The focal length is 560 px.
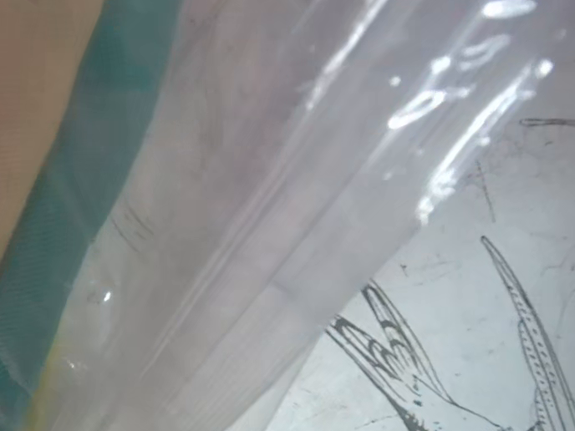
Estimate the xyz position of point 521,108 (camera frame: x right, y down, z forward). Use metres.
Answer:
(0.070, -0.030, 0.225)

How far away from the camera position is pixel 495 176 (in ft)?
0.723

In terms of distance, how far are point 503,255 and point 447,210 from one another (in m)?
0.023

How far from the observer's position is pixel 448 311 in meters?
0.211

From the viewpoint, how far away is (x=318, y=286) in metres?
0.200

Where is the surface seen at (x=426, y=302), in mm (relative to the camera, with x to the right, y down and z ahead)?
(43, 29, 209)

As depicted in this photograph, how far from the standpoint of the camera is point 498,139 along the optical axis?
0.728 feet

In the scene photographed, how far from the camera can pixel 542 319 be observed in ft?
0.720

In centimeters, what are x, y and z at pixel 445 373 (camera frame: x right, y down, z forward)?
(4.9, 5.1, 20.8)

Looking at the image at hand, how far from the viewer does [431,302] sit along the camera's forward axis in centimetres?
21.0

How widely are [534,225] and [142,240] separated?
0.423 feet

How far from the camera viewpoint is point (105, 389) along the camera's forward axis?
17.5cm

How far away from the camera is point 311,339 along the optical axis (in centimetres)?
19.7

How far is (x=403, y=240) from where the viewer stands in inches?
8.25
